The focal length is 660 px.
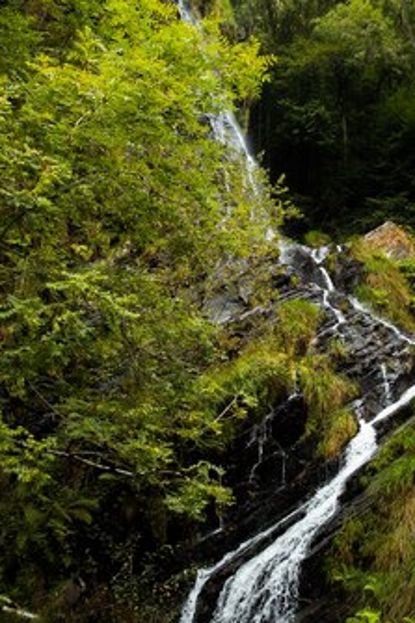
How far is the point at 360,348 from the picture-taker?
1245cm

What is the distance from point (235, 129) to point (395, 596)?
16264 millimetres

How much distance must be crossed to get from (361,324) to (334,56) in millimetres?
13394

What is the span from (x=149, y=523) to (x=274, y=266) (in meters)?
7.38

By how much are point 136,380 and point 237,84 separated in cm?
441

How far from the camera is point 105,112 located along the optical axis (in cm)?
540

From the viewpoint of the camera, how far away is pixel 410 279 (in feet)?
51.4

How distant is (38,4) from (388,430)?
7619 millimetres

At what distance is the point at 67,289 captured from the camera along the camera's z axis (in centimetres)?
477

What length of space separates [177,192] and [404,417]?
563 centimetres

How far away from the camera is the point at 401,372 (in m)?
11.6

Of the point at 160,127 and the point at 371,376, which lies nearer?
the point at 160,127

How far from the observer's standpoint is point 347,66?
937 inches

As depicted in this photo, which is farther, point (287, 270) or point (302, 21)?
point (302, 21)

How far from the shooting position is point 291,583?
25.9 ft

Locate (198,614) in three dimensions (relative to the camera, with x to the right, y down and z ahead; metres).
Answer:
(-0.12, 3.94, 8.42)

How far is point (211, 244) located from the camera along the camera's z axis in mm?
7240

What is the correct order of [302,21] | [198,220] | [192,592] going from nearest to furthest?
[198,220]
[192,592]
[302,21]

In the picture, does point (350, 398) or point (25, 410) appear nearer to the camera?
point (25, 410)

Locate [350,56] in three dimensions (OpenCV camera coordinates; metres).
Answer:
(4.97, -8.80, 22.75)

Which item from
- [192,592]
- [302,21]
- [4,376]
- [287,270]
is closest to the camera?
[4,376]

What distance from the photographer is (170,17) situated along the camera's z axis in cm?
914

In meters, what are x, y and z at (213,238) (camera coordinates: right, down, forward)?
(0.07, -0.78, 7.21)
